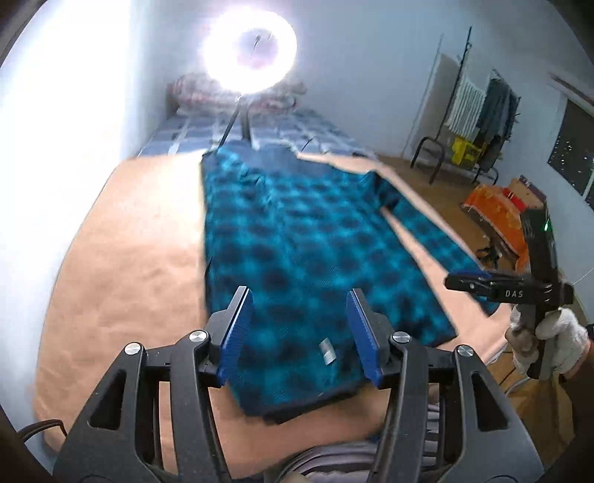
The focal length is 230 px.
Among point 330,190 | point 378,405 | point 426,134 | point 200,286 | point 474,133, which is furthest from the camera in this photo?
point 426,134

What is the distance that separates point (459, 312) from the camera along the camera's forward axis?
1.135ft

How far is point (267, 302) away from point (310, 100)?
69.63 inches

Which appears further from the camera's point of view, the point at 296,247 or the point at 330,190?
the point at 330,190

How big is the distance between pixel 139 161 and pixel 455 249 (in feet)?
2.954

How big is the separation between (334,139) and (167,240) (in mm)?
910

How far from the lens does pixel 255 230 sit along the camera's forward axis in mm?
379

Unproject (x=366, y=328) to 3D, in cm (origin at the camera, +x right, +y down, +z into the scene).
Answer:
(2.8, 4.0, 9.0)

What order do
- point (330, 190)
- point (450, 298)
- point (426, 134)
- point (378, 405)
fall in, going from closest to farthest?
1. point (378, 405)
2. point (450, 298)
3. point (330, 190)
4. point (426, 134)

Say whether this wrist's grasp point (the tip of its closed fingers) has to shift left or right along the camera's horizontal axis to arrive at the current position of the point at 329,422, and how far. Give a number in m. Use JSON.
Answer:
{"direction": "right", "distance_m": 0.036}

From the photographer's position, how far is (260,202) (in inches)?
17.30

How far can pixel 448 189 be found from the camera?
1904 mm

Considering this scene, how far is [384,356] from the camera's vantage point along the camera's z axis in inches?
2.90

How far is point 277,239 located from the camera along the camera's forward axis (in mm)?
378

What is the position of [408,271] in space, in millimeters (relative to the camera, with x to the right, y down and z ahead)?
(206, 71, 398)

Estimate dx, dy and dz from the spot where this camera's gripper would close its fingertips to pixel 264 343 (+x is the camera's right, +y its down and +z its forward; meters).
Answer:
(-0.041, 0.091, 0.111)

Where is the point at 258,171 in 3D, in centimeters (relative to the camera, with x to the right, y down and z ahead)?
(-10.1, -15.5, 54.4)

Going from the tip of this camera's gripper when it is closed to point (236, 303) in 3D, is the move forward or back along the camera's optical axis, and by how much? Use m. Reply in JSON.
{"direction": "back", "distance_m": 0.024}

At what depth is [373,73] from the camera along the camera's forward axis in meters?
1.555

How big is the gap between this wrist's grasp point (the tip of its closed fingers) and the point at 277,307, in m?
0.166

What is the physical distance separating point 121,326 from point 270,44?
771 mm

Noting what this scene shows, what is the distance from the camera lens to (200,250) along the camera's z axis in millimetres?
343

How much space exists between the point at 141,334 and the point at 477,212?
2.090 m

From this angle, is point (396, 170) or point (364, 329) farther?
point (396, 170)

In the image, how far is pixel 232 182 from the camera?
0.460 metres

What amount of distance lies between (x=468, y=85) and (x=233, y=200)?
2348 mm

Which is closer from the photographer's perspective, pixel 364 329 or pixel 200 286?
pixel 364 329
